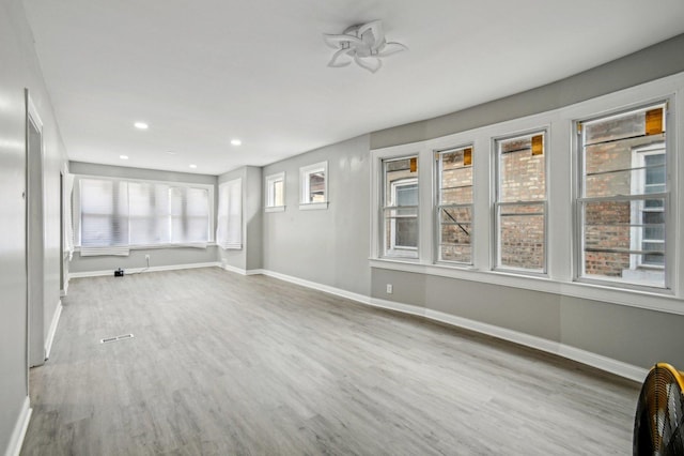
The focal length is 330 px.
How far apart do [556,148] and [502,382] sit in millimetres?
2209

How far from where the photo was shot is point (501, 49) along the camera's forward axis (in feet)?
8.57

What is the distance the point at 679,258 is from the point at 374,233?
322 cm

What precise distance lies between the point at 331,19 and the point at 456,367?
2.92 metres

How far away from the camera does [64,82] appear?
324 centimetres

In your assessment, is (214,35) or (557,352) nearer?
(214,35)

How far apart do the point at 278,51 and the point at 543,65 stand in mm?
2282

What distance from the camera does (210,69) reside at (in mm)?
2957

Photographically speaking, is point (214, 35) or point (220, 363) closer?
point (214, 35)

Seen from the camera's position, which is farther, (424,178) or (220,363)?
(424,178)

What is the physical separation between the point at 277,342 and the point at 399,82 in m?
2.93

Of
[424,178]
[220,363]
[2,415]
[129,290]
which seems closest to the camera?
[2,415]

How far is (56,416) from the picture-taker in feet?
7.02

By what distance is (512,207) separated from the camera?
362 cm

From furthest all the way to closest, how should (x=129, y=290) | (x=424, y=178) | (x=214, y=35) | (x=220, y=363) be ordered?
(x=129, y=290), (x=424, y=178), (x=220, y=363), (x=214, y=35)

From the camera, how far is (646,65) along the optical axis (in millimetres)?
2619

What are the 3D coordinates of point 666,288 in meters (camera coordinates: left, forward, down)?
(-2.52, 2.55, 0.47)

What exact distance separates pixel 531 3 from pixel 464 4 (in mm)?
418

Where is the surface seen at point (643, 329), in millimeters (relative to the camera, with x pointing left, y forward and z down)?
(-2406, 2621, 805)

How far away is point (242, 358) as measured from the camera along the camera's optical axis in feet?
10.1

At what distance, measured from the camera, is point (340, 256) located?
18.5 ft

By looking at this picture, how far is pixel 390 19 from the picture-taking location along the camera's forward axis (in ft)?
7.41

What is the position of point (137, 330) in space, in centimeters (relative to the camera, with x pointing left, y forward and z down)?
(241, 387, 120)
